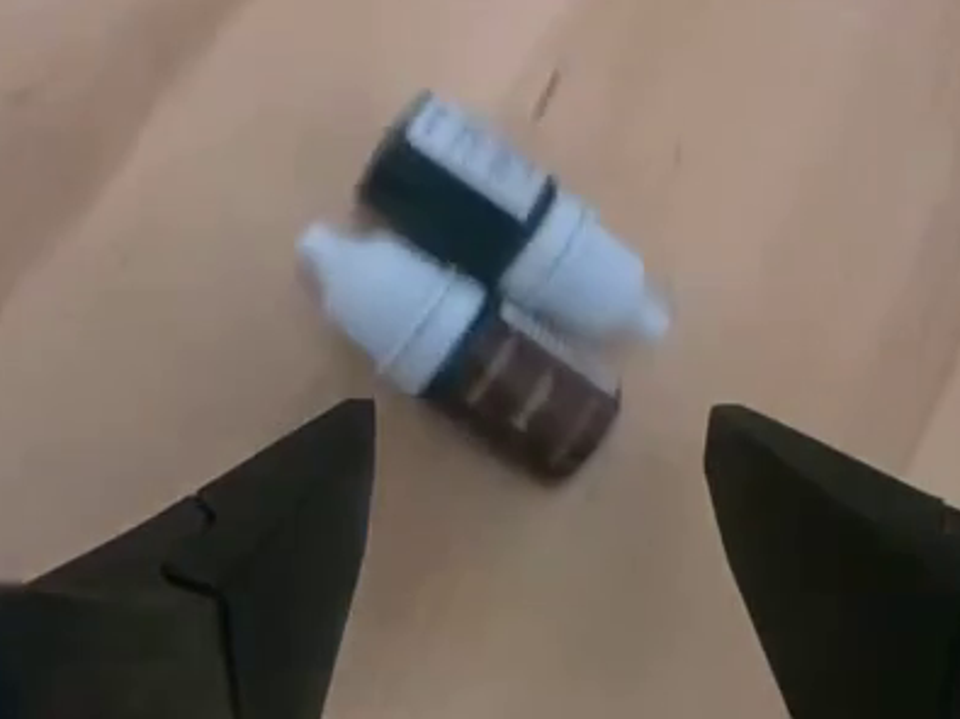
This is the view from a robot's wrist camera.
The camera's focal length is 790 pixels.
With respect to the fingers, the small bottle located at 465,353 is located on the left.
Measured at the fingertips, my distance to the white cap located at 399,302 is 3 centimeters.
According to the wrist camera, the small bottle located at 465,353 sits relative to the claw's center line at 1 centimeter up.
